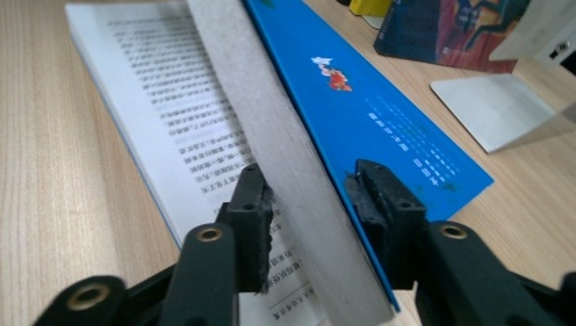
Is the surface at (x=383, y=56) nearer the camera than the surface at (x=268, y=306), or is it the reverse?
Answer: surface at (x=268, y=306)
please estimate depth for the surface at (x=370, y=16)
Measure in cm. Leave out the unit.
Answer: 32.1
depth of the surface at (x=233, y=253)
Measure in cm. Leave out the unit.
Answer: 6.2
